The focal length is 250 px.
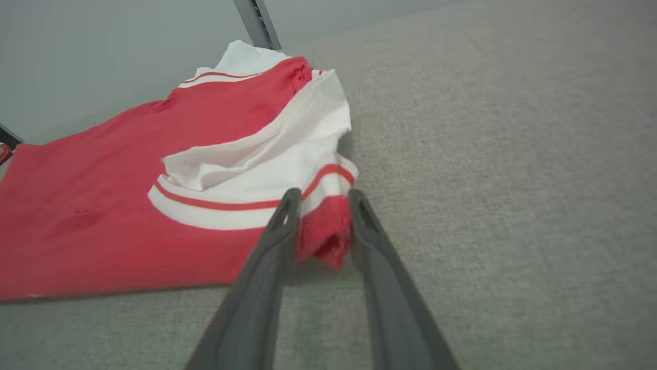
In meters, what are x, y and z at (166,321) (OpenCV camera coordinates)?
(-0.085, 0.074, 0.128)

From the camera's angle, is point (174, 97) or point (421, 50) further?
point (174, 97)

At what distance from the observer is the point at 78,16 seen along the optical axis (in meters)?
0.56

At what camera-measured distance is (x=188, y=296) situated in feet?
0.43

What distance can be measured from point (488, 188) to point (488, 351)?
0.239 feet

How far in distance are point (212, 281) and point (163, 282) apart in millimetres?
32

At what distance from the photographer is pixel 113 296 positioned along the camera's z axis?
14.4 centimetres

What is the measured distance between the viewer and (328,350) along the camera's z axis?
0.10 meters

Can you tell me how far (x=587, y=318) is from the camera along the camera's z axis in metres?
0.09

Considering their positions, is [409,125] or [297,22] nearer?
[409,125]

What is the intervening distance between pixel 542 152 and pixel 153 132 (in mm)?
304

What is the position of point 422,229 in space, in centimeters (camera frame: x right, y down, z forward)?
(4.6, 2.3, 12.2)

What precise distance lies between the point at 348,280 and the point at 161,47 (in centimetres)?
76.3

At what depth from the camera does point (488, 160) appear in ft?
0.44

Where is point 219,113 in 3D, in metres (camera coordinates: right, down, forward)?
(-0.097, -0.061, 0.224)

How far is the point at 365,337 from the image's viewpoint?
100 millimetres

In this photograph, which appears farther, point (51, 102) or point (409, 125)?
point (51, 102)

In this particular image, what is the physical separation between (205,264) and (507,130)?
18.4cm

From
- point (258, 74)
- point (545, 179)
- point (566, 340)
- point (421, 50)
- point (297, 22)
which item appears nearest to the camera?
point (566, 340)

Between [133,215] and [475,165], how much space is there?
215 mm

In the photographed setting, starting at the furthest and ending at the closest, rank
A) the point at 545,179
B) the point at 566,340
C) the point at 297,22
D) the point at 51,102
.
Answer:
the point at 51,102 → the point at 297,22 → the point at 545,179 → the point at 566,340

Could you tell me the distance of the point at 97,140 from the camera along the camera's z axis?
0.861 ft

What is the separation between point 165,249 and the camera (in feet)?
0.46
